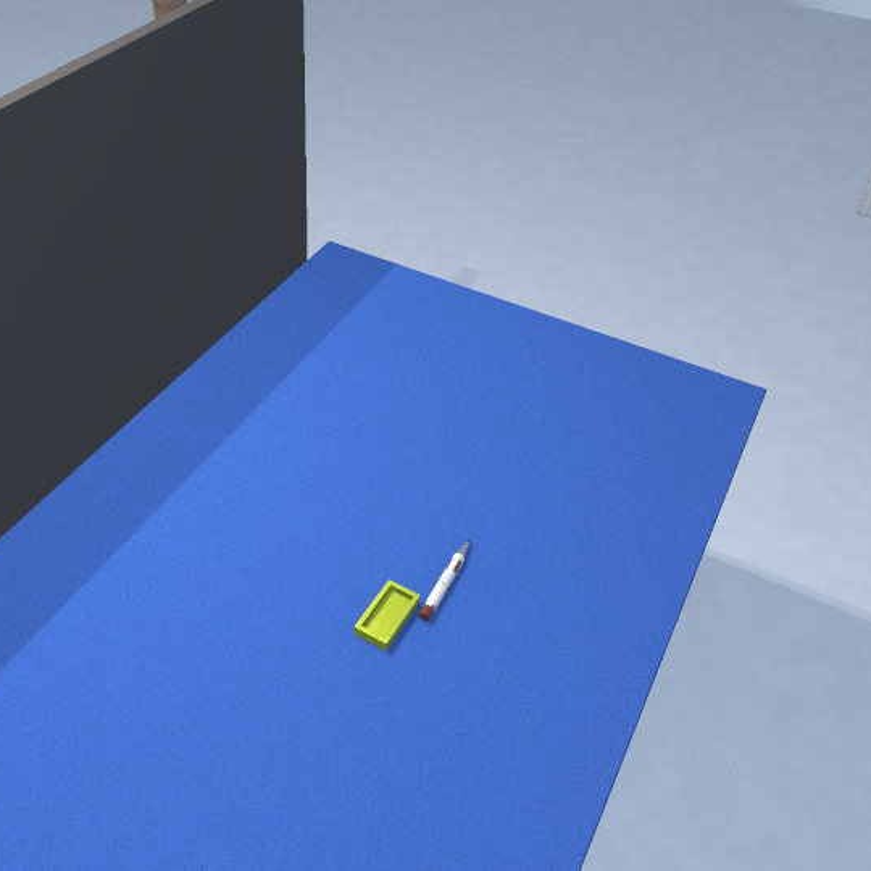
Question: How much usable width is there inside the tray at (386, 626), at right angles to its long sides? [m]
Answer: 0.030 m

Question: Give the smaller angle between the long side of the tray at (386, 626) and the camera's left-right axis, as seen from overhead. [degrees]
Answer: 62 deg

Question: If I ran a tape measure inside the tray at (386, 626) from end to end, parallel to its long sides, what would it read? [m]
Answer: 0.065 m

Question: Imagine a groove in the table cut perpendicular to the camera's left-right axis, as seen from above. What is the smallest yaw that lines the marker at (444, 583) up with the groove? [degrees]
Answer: 20 deg

